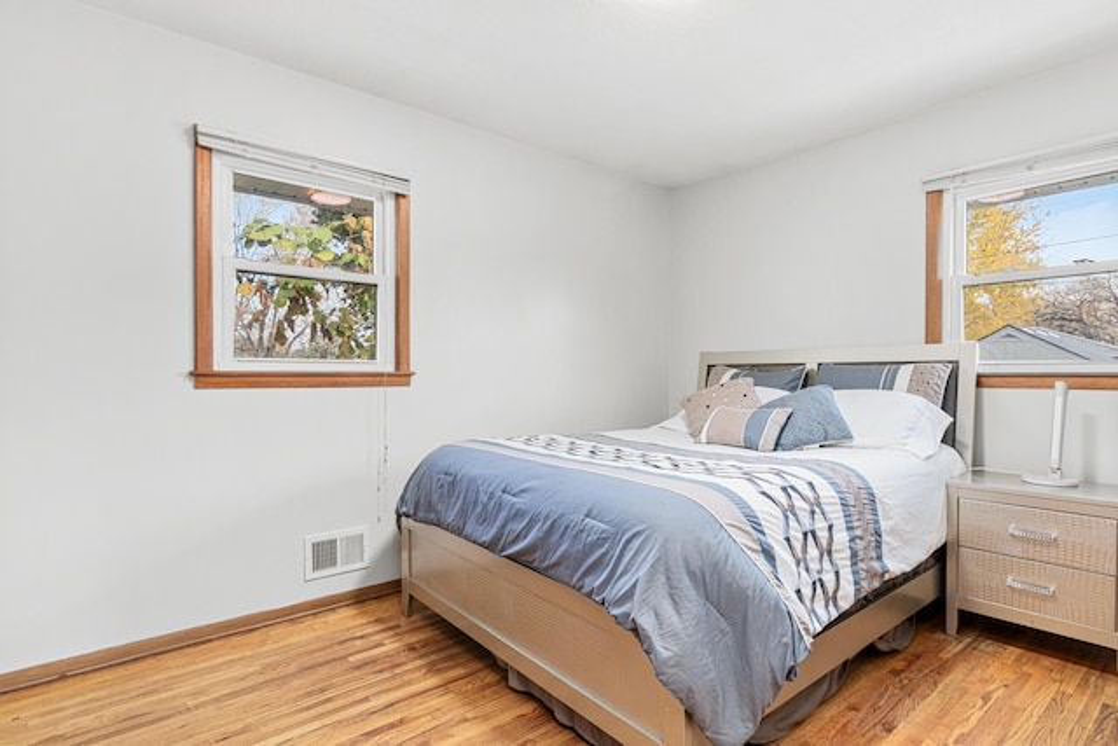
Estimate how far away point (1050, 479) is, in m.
2.424
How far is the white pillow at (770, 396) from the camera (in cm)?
312.7
